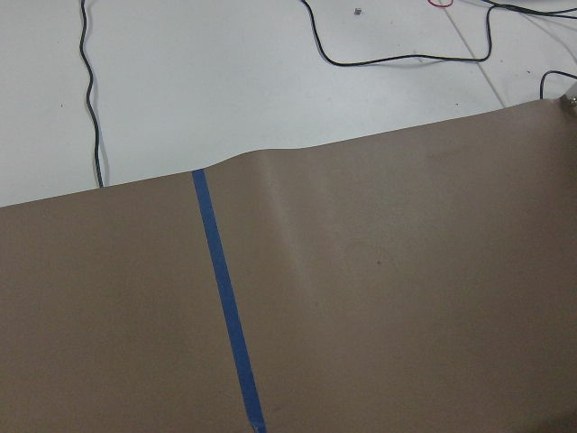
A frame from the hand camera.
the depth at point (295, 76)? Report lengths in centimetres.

Point (295, 76) sits about 55.0 cm away.

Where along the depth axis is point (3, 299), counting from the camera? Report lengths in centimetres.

29.7 cm, roughly.

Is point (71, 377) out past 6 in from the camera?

yes

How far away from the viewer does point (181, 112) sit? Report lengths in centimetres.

The depth is 51.2 cm.

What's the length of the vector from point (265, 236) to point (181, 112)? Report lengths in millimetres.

About 256 mm apart.

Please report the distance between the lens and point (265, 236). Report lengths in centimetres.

Roughly 33.3 cm from the viewpoint.

